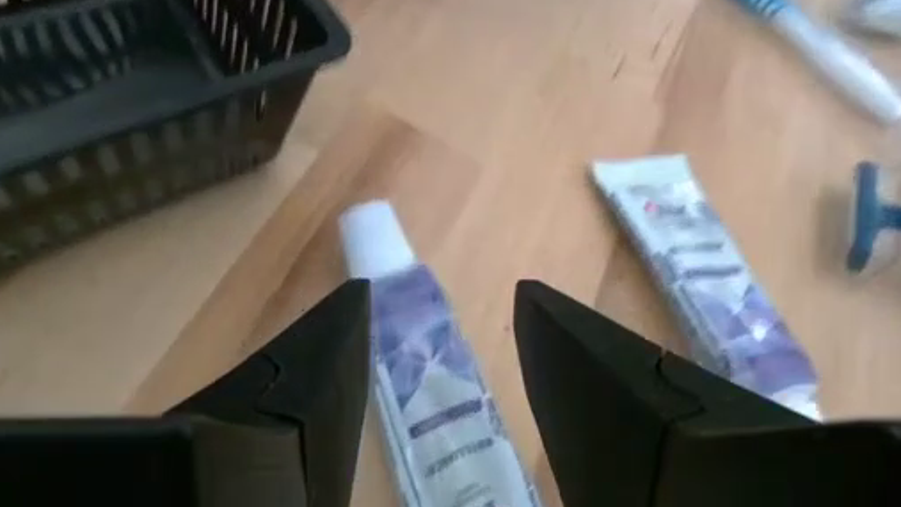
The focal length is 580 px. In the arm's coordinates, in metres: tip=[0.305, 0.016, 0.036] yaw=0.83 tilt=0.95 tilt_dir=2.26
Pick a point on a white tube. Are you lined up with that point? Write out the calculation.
White tube: at (422, 363)
Where the gripper would land, going straight down: (415, 358)
Offset right in the picture ≈ 0.001 m
Offset up in the picture ≈ -0.001 m
Picture right, in the arm's axes = (cos(yaw), sin(yaw)) = (cos(0.83), sin(0.83)) = (0.675, 0.738)
Picture up, in the arm's axes = (-sin(yaw), cos(yaw)) = (-0.738, 0.675)
Move = offset right * picture right + offset up * picture up = 0.001 * (0.675, 0.738) + (-0.001) * (-0.738, 0.675) = (0.001, 0.000) m
Goal = tip + move = (0.305, 0.016) + (0.001, 0.000) = (0.306, 0.016) m
Distance to move = sqrt(0.001^2 + 0.000^2) = 0.001 m
Lined up (within 0.02 m)? 0.001 < 0.02, so yes
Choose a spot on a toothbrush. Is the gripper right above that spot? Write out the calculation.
Toothbrush: at (789, 16)
Where the gripper would land, going straight down: (415, 358)
Offset right in the picture ≈ 0.165 m
Offset up in the picture ≈ 0.156 m
Picture right, in the arm's axes = (cos(yaw), sin(yaw)) = (cos(0.83), sin(0.83)) = (0.675, 0.738)
Picture up, in the arm's axes = (-sin(yaw), cos(yaw)) = (-0.738, 0.675)
Move = offset right * picture right + offset up * picture up = 0.165 * (0.675, 0.738) + 0.156 * (-0.738, 0.675) = (-0.004, 0.227) m
Goal = tip + move = (0.305, 0.016) + (-0.004, 0.227) = (0.301, 0.243) m
Distance to move = sqrt((-0.004)^2 + 0.227^2) = 0.227 m
Lined up (within 0.02 m)? 0.227 >= 0.02, so no
